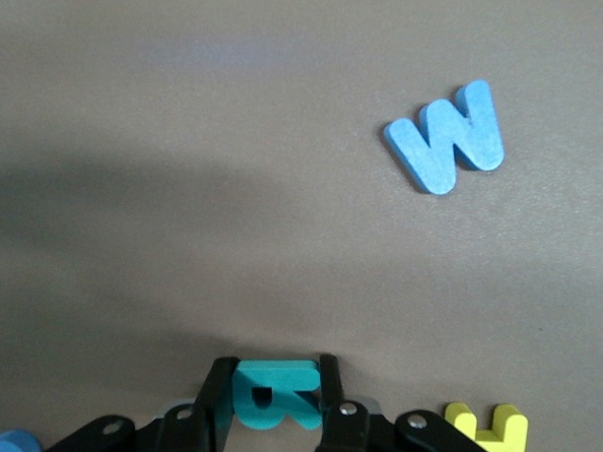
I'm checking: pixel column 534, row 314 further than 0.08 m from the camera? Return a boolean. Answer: true
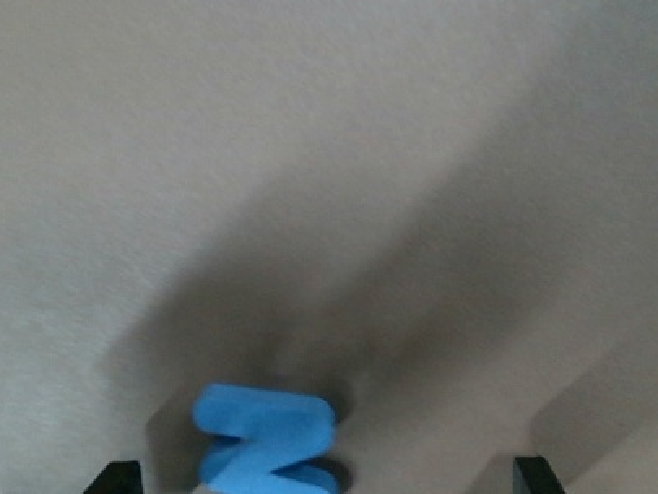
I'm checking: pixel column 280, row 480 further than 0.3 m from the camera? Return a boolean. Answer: false
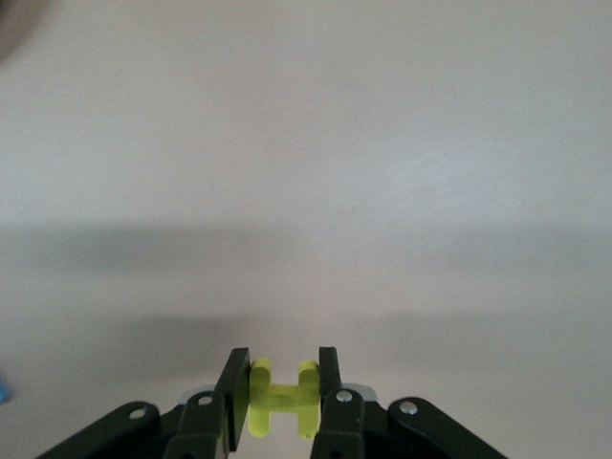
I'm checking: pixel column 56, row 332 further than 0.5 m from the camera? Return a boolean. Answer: false
